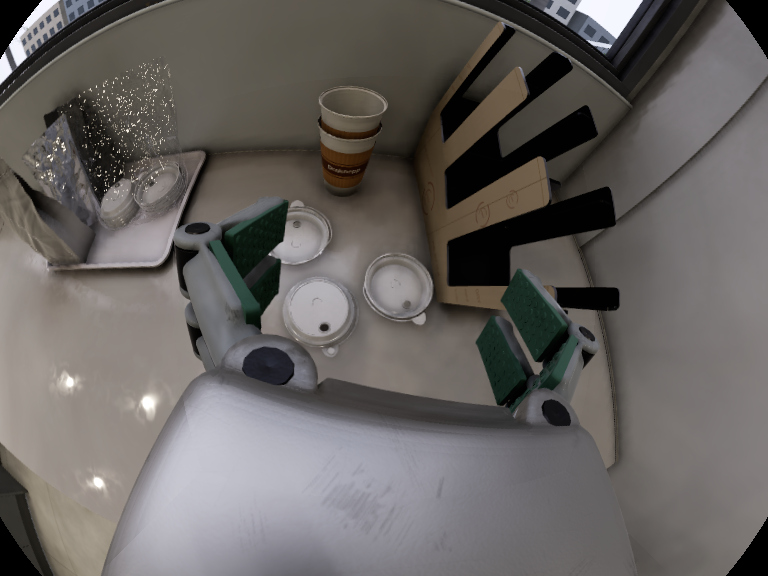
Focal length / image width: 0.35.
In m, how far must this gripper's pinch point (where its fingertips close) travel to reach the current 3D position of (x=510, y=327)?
0.066

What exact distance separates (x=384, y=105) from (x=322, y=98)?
80 mm

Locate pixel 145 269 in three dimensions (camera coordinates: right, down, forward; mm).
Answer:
(-368, -29, 301)

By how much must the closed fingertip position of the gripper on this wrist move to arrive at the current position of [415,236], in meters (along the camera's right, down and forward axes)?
(0.044, -0.077, 0.287)

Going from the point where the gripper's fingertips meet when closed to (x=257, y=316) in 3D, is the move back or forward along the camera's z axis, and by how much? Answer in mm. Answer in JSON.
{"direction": "back", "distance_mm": 79}

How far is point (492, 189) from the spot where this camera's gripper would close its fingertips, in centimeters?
17.9

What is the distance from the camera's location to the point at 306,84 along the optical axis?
31.7 cm

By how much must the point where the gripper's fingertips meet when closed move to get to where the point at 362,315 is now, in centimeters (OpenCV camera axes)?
(-3.3, 4.0, 22.1)

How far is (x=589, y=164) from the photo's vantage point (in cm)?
44.4

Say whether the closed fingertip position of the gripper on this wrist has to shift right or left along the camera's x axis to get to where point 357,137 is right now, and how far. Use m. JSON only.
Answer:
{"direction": "left", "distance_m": 0.038}

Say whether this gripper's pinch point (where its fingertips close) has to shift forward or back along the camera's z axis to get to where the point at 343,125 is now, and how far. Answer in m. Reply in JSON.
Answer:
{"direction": "forward", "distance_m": 0.150}

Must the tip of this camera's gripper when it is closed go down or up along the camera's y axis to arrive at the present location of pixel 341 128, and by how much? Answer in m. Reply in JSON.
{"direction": "up", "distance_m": 0.189}

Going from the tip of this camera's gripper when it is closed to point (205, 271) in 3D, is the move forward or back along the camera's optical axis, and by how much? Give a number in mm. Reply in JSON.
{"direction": "back", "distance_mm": 72}

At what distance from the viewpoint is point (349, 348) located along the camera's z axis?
33.0 cm

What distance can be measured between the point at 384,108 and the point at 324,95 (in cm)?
8.1

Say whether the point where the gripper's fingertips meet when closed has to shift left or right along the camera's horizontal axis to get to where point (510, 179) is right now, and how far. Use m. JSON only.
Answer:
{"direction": "right", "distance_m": 0.109}

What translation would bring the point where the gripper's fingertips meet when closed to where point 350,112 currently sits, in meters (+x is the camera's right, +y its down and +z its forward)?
(-0.054, -0.249, 0.202)

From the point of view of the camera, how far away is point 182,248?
61mm

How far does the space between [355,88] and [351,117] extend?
0.085 meters

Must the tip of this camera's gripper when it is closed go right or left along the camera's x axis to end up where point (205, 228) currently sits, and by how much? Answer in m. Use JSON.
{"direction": "left", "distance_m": 0.058}
